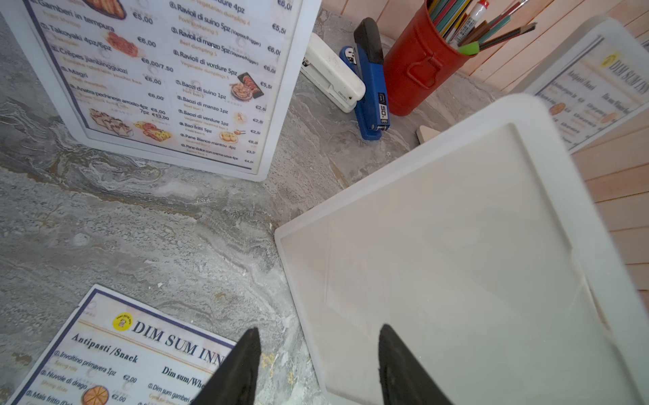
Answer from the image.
Out of pixel column 436, row 274 and pixel column 572, row 219, the one further from the camera is pixel column 436, row 274.
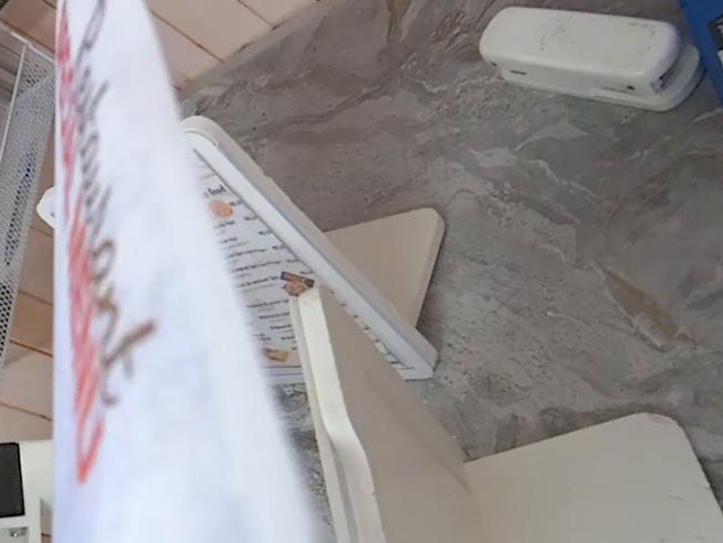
Out of pixel column 572, row 284 and pixel column 326, row 127, the one further from the camera is pixel column 326, row 127.
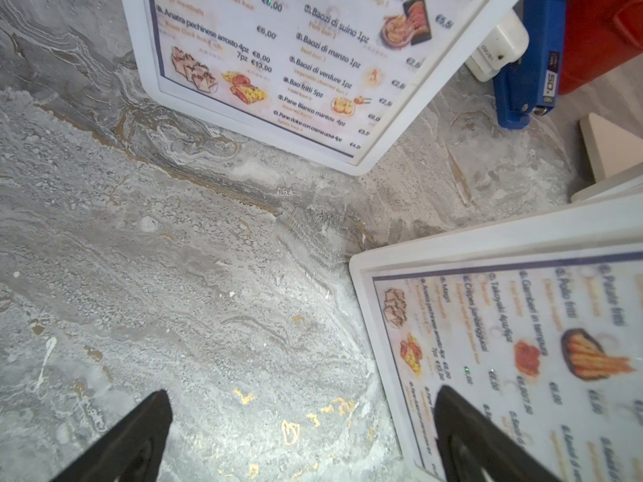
Out of pixel column 162, row 70 and pixel column 370, row 390, the one further from the camera is pixel column 370, row 390.
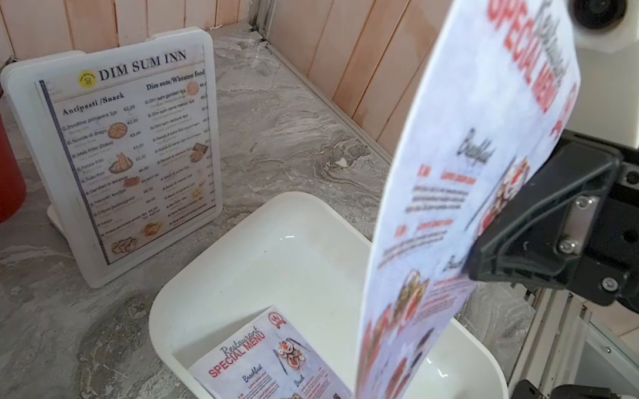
Out of pixel column 475, row 200 and pixel column 525, row 334, the one further from the camera is pixel column 525, row 334.
